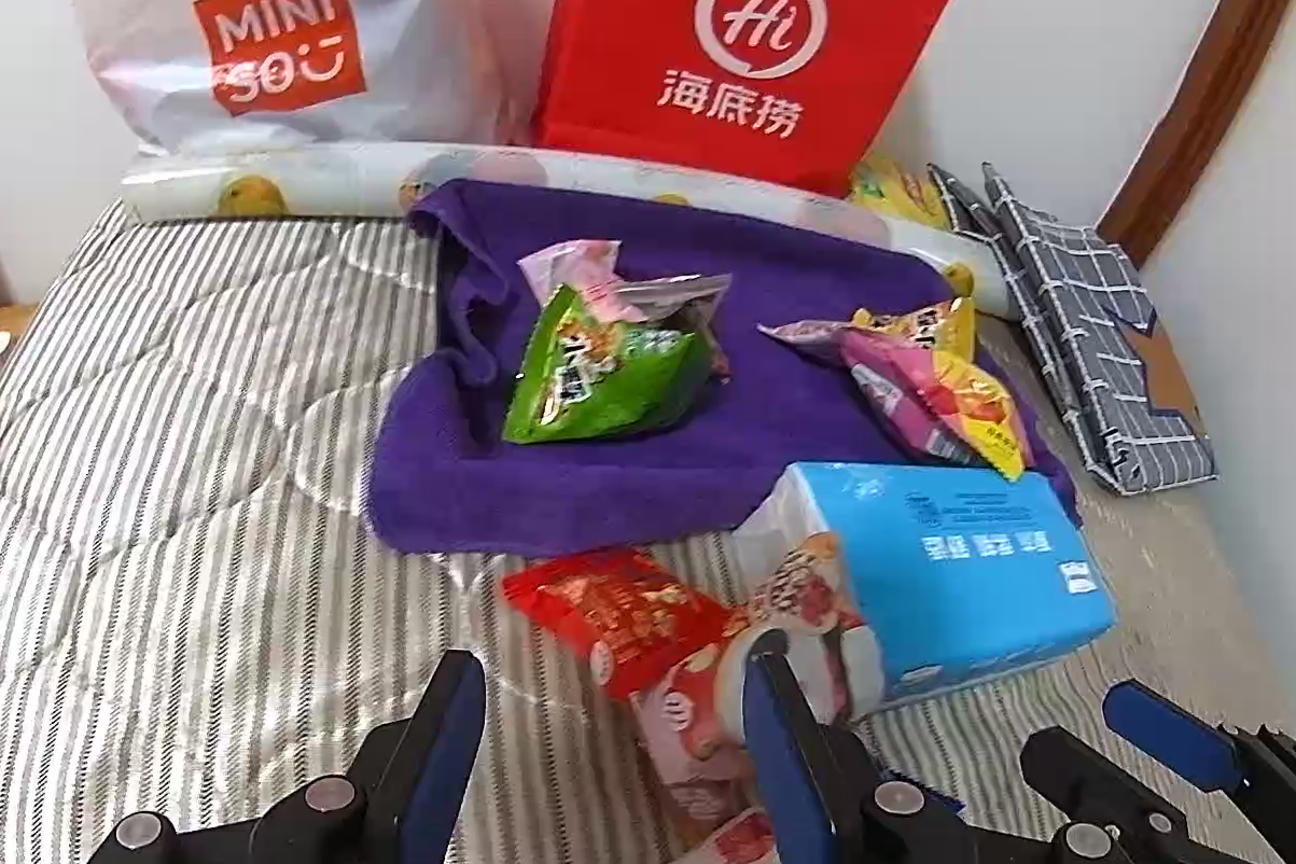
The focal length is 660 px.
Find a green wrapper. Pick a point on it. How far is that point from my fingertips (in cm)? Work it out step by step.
Where the fingertips would meet: at (613, 672), depth ~ 13.1 cm
Green wrapper: at (591, 377), depth ~ 26.0 cm
Forward = object depth - fingertip depth = 26.0 - 13.1 = 12.9 cm
Right of the fingertips ~ -0.9 cm
Down from the fingertips ~ -8.3 cm
Distance = sqrt(forward**2 + right**2 + down**2) = sqrt(12.9**2 + (-0.9)**2 + (-8.3)**2) = 15.4 cm
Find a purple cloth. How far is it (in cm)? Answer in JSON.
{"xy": [442, 489], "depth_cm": 21.9}
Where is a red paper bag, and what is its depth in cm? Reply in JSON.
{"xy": [748, 8], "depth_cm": 31.7}
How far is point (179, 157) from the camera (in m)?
0.286
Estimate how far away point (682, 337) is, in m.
0.239
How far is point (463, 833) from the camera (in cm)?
18.0
